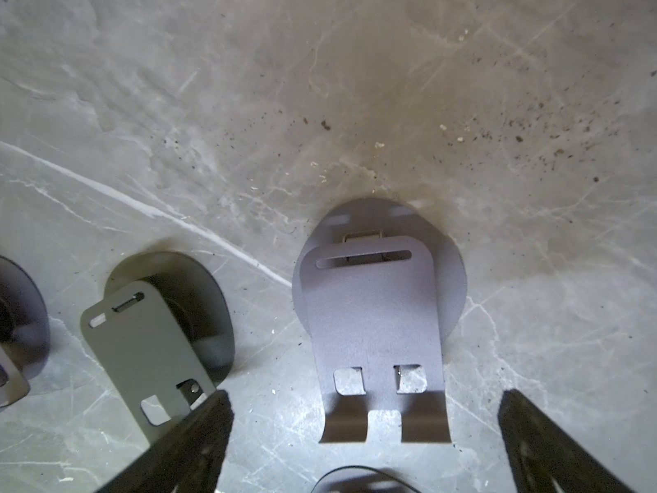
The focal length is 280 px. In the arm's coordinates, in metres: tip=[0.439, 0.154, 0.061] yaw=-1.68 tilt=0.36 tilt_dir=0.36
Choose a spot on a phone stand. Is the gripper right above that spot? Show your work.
Phone stand: at (373, 319)
Where the gripper would land: (373, 357)
Error right in the picture ~ 0.000 m
Error up in the picture ~ 0.017 m
Picture right, in the arm's axes = (cos(yaw), sin(yaw)) = (cos(-1.68), sin(-1.68)) = (-0.109, -0.994)
Picture up, in the arm's axes = (-sin(yaw), cos(yaw)) = (0.994, -0.109)
Move = error right * picture right + error up * picture up = 0.000 * (-0.109, -0.994) + 0.017 * (0.994, -0.109) = (0.017, -0.002) m
Target = tip + move = (0.439, 0.154) + (0.017, -0.002) = (0.456, 0.152) m
Length of the move = sqrt(0.017**2 + (-0.002)**2) = 0.017 m
Lined up (within 0.02 m)? 0.017 < 0.02, so yes
